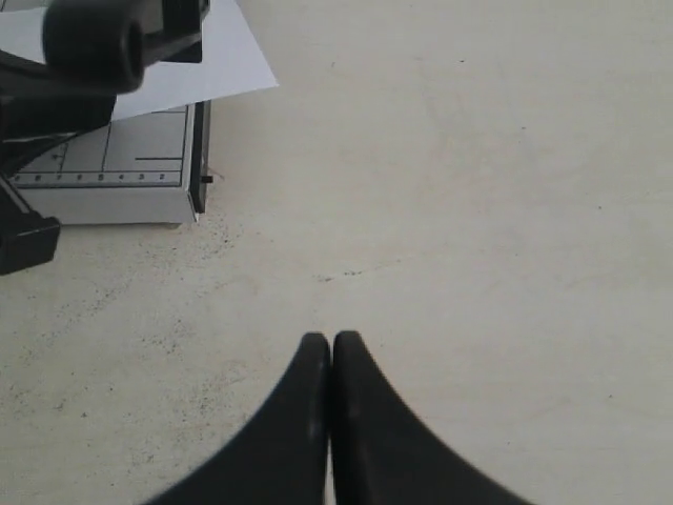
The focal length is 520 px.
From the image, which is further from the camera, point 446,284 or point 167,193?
point 446,284

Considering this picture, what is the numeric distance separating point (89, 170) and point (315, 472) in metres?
0.246

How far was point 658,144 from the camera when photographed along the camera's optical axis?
1.171 feet

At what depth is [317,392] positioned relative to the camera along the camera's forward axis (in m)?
0.088

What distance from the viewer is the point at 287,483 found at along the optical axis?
6.3 cm

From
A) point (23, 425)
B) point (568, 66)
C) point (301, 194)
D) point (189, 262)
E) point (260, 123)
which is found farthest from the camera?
point (568, 66)

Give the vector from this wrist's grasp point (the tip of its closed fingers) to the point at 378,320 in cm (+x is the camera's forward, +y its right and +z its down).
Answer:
(15.9, 2.4, 1.7)

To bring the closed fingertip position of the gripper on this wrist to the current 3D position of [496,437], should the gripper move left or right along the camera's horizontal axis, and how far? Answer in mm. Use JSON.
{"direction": "right", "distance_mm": 79}

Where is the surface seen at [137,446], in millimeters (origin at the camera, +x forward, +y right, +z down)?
(241, -91, 100)

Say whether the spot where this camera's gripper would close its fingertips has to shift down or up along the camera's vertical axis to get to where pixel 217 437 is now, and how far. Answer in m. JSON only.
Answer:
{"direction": "down", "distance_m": 0.065}

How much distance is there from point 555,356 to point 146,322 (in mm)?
215

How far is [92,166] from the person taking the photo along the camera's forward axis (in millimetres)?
270

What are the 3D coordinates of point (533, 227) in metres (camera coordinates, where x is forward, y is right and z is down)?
(0.316, 0.121, -0.001)

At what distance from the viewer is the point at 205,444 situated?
24.3cm

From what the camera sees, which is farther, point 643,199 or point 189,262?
point 643,199

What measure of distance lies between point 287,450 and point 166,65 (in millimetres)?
286

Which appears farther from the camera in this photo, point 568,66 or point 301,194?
point 568,66

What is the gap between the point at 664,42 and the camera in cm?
41.3

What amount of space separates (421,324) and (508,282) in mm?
59

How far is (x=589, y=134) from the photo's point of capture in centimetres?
35.7

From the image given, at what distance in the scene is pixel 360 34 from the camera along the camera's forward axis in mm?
394

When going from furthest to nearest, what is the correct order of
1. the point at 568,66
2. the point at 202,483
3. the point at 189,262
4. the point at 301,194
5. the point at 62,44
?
the point at 568,66
the point at 301,194
the point at 189,262
the point at 62,44
the point at 202,483

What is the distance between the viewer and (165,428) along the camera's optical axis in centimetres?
24.5

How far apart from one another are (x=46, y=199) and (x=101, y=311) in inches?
2.51

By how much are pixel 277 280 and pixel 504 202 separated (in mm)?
149

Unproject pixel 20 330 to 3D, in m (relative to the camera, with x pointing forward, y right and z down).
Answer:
(0.264, -0.158, 0.051)

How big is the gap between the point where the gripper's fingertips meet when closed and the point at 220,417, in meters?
0.152
